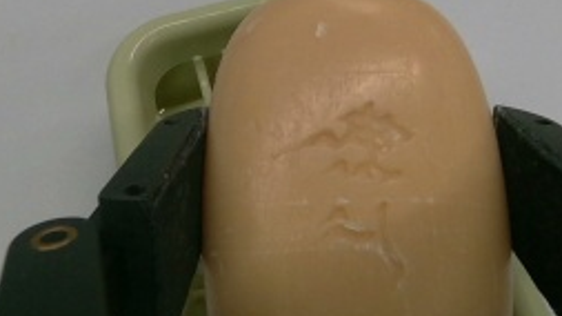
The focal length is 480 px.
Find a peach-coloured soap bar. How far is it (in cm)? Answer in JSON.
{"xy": [356, 248], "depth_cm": 7.4}
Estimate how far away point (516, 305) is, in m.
0.100
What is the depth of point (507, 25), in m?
0.176
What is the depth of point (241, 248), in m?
0.077
